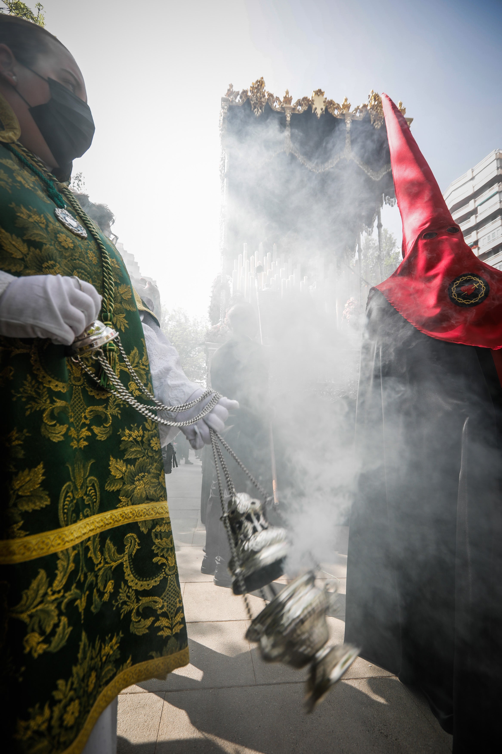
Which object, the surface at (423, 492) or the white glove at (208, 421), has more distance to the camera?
The surface at (423, 492)
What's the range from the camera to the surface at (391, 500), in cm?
About 92.0cm
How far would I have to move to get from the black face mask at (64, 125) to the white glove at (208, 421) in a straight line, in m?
About 0.509m
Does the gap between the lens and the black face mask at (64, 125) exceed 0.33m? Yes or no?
Yes
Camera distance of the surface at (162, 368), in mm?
About 684mm
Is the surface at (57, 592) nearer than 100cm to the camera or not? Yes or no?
Yes
